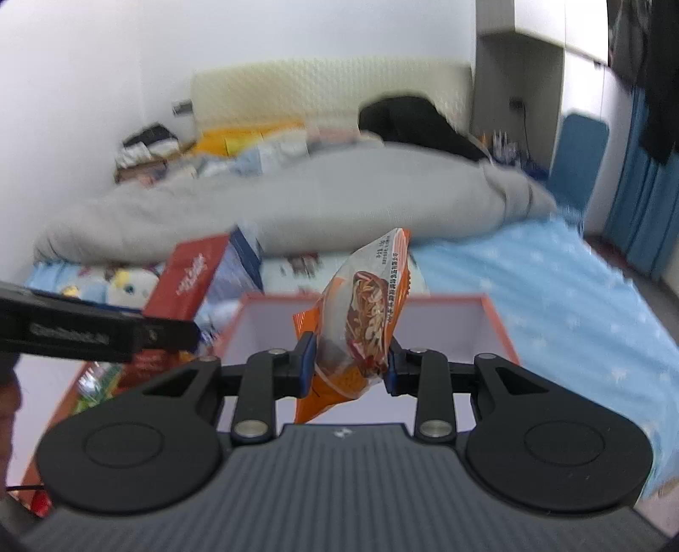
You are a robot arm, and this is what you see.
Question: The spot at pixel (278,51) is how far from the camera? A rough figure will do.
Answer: That's 1640 millimeters.

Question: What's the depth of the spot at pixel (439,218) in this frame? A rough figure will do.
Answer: 714 millimeters from the camera.

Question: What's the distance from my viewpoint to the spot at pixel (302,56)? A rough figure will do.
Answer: Estimated at 1665 millimeters.

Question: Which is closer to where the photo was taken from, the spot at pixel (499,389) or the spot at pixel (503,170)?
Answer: The spot at pixel (499,389) is closer.

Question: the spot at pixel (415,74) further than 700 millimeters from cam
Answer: Yep.

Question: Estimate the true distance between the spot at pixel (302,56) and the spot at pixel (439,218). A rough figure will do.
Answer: About 1602 millimeters apart.

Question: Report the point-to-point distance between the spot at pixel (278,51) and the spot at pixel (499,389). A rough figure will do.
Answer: My estimate is 2135 millimeters.

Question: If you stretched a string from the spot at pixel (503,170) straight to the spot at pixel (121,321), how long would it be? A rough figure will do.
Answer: approx 957 millimeters

